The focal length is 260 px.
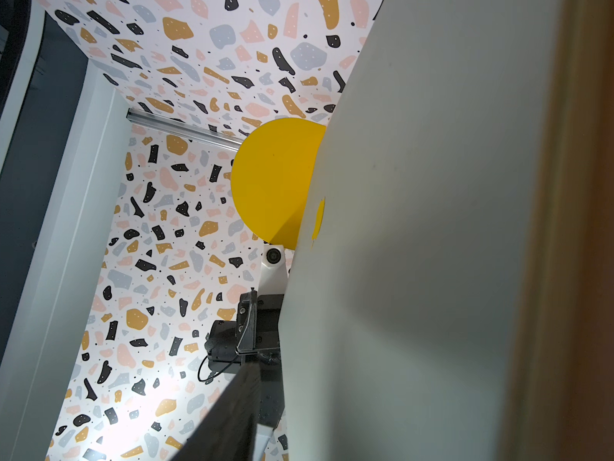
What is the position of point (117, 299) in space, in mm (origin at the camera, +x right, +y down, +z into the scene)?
(-556, 188, 778)

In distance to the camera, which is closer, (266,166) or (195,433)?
(195,433)

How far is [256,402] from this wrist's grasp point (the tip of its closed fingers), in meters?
0.022

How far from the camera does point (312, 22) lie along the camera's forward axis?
0.343m

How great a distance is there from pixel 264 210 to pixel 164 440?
771 millimetres

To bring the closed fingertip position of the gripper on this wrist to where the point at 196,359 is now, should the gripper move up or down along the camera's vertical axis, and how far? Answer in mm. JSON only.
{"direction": "down", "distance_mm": 310}

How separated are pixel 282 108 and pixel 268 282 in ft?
1.223

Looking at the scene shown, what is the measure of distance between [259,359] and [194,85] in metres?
0.529

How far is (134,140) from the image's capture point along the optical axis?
2.542 feet

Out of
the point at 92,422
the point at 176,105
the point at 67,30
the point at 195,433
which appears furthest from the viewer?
the point at 92,422

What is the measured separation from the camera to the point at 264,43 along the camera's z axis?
40.1 cm

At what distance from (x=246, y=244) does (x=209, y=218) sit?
134mm

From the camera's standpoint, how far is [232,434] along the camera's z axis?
0.068 m

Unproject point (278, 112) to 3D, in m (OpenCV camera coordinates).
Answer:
(-0.062, -0.245, 0.576)

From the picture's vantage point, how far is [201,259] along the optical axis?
31.54 inches

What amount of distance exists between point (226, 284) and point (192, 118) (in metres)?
0.453

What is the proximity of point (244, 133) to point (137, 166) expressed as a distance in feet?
1.108

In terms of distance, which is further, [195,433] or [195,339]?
[195,339]

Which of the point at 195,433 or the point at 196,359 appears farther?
the point at 196,359

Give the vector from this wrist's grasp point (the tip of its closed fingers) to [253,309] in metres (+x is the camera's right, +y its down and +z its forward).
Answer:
(-0.062, 0.031, 0.193)

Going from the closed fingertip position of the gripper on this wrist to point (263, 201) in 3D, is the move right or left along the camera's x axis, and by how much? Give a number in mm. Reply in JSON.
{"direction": "left", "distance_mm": 72}

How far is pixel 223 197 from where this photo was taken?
807 millimetres

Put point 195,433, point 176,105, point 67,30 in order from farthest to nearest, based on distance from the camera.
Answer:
point 176,105
point 67,30
point 195,433

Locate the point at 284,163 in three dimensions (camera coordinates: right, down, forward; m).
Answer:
(-0.035, -0.098, 0.410)

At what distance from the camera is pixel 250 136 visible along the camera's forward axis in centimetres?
40.9

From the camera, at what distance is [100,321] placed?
77.1 cm

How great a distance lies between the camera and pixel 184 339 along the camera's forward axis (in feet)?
2.588
